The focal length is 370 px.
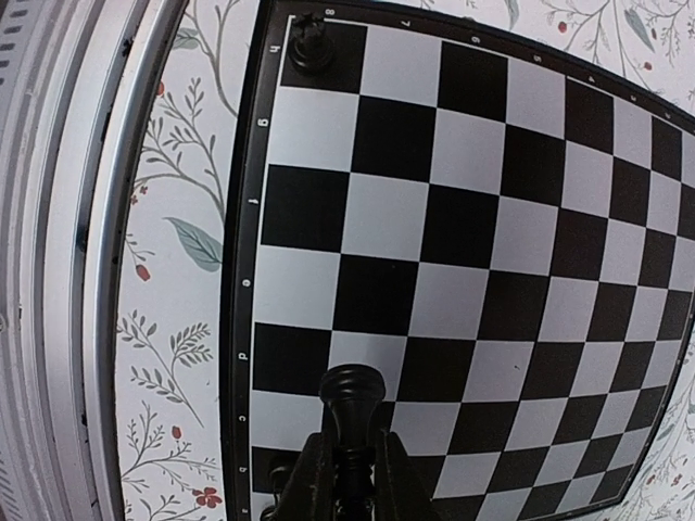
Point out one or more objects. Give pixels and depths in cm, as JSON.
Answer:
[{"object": "board", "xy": [489, 217], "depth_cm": 14.6}]

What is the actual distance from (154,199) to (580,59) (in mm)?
215

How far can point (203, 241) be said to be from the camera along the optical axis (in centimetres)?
15.5

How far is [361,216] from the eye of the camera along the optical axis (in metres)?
0.142

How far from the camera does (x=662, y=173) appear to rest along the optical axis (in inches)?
5.90

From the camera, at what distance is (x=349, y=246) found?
0.471 feet

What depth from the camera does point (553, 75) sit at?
0.139 metres

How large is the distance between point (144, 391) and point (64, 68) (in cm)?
17.5

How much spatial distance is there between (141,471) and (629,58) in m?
0.382

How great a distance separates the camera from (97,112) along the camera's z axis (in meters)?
0.142

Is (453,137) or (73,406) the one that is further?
(73,406)

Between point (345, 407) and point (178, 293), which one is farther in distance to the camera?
point (178, 293)

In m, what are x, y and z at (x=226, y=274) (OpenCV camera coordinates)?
(-0.049, 0.006, 0.142)

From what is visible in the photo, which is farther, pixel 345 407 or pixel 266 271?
pixel 266 271

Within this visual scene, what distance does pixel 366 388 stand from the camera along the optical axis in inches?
4.07

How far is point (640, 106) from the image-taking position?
5.67 inches

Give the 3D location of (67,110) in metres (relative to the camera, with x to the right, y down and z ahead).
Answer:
(-0.143, -0.075, 0.140)

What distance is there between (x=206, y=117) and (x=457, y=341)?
0.147m
